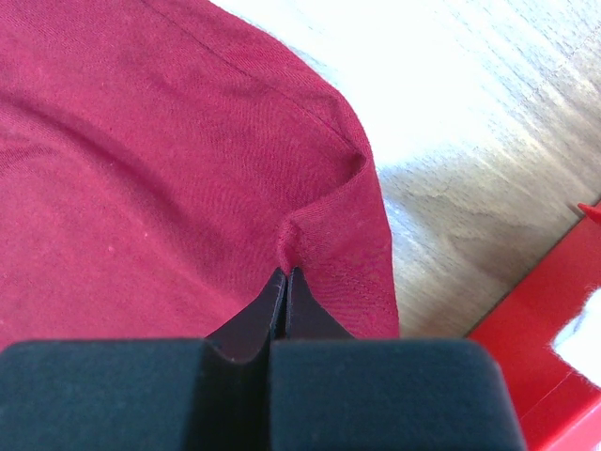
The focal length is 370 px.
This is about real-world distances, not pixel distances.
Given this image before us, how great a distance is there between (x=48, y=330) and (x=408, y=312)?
0.599ft

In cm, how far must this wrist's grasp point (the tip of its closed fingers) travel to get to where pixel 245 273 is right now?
2.9

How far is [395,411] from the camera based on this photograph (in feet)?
0.10

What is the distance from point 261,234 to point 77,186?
0.269ft

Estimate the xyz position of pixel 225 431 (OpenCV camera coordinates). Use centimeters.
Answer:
(-1.0, 2.5, 4.6)

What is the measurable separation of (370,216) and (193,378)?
5.27 inches

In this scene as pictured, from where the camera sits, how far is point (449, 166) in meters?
0.16

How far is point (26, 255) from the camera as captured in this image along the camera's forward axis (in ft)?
0.56

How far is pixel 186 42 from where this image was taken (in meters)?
0.14

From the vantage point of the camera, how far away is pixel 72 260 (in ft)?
0.56

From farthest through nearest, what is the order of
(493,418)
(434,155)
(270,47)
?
(434,155), (270,47), (493,418)

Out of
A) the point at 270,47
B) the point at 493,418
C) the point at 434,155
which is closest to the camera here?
the point at 493,418

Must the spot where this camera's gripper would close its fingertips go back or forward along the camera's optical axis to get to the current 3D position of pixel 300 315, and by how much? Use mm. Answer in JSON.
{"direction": "back", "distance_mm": 54}

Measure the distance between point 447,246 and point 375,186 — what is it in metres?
0.05

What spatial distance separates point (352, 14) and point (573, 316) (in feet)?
0.47

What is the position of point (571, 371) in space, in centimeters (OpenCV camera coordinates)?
(9.1, 4.9, 12.3)

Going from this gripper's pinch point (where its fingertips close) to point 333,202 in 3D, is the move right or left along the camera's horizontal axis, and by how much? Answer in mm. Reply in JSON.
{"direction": "right", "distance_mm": 19}

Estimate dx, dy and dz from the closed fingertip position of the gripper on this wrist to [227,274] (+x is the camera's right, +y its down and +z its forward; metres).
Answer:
(-0.029, 0.002, 0.021)

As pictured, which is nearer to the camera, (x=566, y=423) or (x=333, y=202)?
(x=566, y=423)

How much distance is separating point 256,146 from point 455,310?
5.04 inches

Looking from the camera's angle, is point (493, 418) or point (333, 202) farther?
point (333, 202)

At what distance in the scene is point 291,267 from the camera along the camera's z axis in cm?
15.7

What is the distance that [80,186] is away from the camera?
158 mm

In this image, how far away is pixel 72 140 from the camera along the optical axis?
0.489 ft

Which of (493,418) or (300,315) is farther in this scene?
(300,315)

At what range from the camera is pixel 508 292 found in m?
0.19

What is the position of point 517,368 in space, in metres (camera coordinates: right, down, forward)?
(0.087, 0.057, 0.147)
